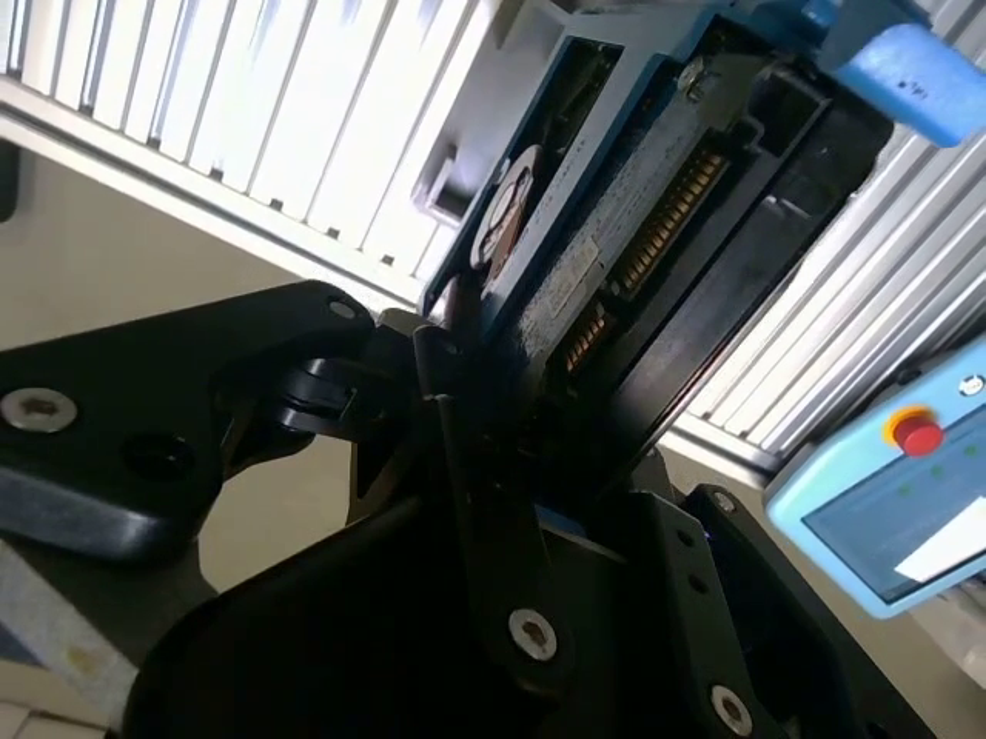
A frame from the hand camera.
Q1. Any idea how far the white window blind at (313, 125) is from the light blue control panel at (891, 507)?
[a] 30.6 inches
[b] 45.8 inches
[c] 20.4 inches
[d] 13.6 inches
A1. [c]

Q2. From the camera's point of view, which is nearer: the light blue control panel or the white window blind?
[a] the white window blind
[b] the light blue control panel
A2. [a]

